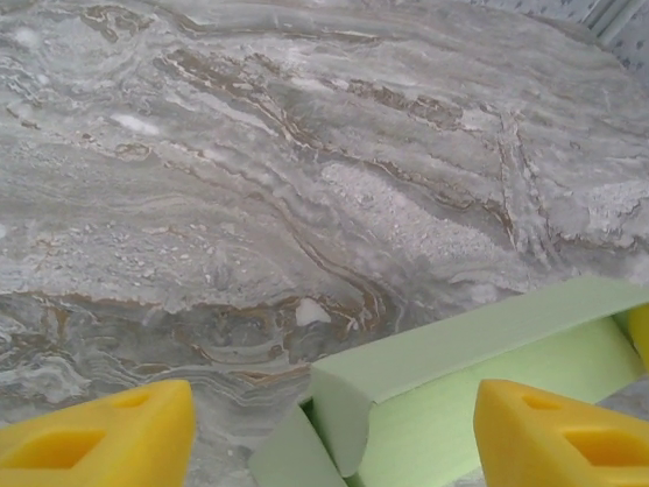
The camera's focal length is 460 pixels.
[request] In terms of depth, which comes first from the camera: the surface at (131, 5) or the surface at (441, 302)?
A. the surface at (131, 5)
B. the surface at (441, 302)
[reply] B
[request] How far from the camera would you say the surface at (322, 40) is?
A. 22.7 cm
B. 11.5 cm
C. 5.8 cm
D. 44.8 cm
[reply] D
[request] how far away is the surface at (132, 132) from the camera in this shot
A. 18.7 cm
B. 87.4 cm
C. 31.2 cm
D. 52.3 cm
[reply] C
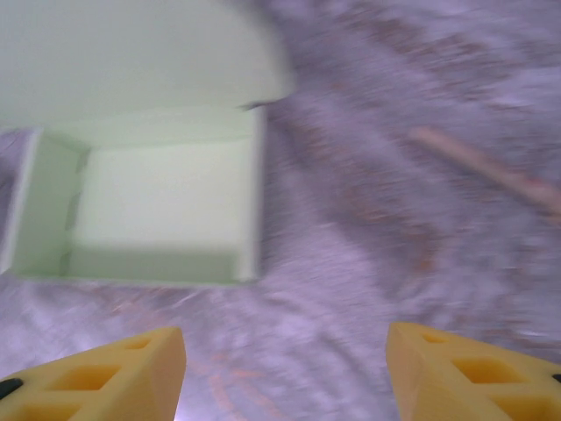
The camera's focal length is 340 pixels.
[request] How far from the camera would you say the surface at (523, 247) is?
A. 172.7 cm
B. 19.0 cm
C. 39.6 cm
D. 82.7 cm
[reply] B
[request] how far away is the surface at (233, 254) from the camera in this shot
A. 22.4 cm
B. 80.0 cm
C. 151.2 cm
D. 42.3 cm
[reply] A
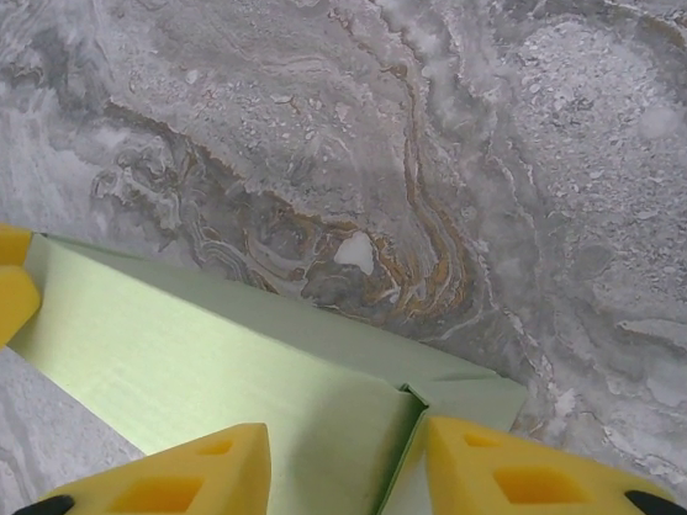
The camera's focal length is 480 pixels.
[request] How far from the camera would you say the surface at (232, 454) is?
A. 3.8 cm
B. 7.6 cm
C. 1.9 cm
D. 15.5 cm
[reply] B
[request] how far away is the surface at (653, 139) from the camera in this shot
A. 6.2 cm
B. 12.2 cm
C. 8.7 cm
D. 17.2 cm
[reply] D
